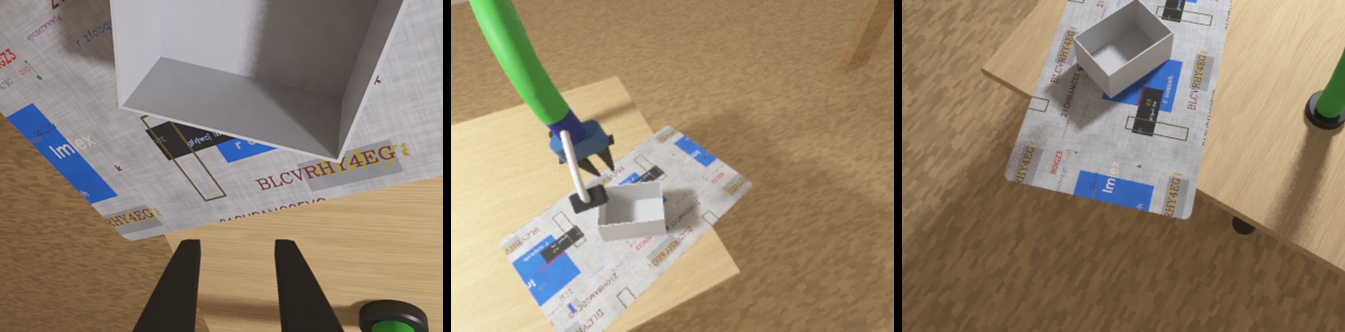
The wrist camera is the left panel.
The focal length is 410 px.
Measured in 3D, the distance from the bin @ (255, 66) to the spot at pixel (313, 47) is 5.4 centimetres.
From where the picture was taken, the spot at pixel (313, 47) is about 34.6 centimetres away.
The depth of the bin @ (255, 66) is 37.1 centimetres.
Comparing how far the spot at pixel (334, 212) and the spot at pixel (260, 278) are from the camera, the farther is the spot at pixel (260, 278).
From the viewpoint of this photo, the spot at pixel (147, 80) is 35.8 centimetres away.
